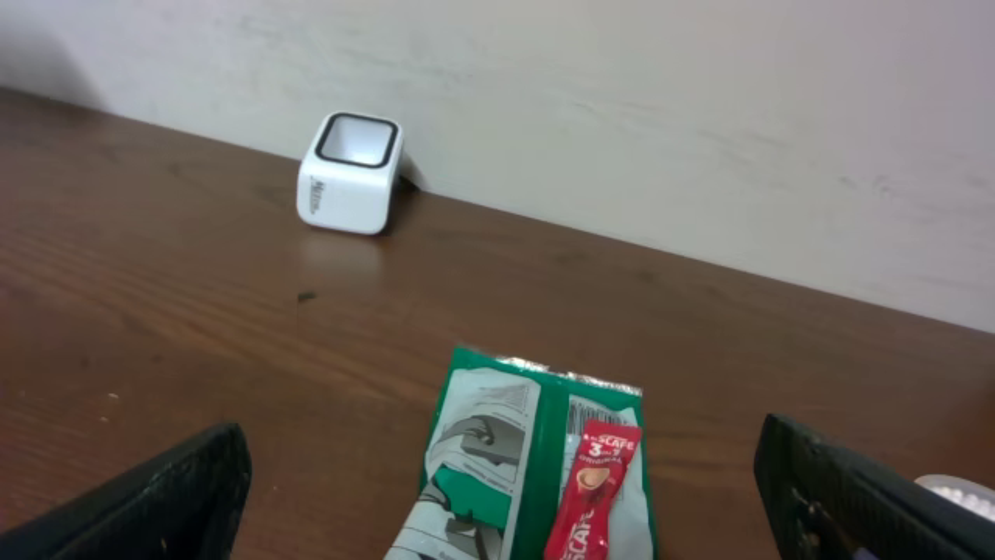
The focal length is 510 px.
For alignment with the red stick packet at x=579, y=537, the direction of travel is right.
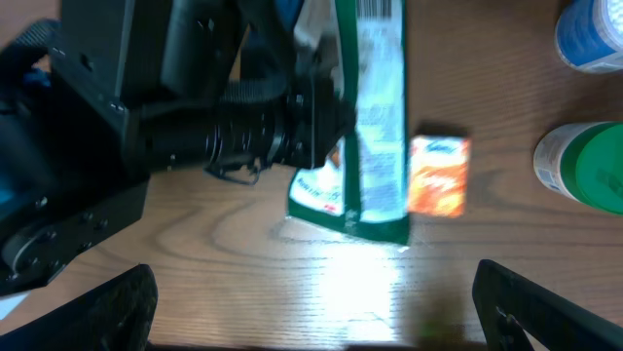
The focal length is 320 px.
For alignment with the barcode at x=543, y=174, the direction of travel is right.
